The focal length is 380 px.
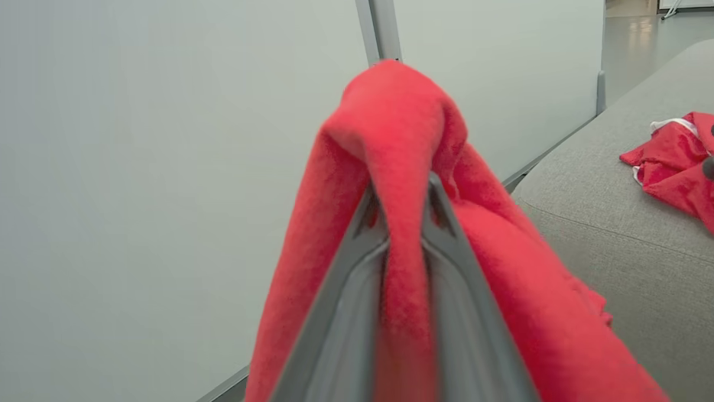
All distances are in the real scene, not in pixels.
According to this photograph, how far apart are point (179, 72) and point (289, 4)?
7.47 inches

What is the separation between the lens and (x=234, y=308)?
2.117 feet

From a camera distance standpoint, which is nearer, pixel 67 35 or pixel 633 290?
pixel 633 290

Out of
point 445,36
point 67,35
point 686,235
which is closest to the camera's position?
point 686,235

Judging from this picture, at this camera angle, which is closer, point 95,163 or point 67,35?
point 67,35

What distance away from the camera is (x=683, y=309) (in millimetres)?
350

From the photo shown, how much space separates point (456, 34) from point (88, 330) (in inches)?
31.90

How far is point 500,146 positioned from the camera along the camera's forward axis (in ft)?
3.174

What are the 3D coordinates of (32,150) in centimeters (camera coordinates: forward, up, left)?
(43.8, 5.6, 36.4)

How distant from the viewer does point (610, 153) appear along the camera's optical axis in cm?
48.7

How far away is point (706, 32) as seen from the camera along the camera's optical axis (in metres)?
2.321

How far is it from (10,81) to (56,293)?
25.7 cm

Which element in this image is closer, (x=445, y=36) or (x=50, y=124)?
(x=50, y=124)

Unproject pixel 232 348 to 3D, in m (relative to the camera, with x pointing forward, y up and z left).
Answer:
(0.666, -0.245, 0.204)

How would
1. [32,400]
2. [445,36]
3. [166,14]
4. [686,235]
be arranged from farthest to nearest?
1. [445,36]
2. [32,400]
3. [166,14]
4. [686,235]

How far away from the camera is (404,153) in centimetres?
9.0

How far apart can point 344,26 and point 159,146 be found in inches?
13.45

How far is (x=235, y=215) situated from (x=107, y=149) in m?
0.191

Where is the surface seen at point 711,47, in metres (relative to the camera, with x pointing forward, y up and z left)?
(0.797, 0.379, -0.882)

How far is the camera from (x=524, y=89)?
0.963 m

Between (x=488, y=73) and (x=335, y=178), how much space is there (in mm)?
884

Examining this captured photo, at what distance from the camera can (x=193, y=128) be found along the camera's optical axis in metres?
0.529

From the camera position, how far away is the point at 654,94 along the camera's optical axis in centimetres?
62.1
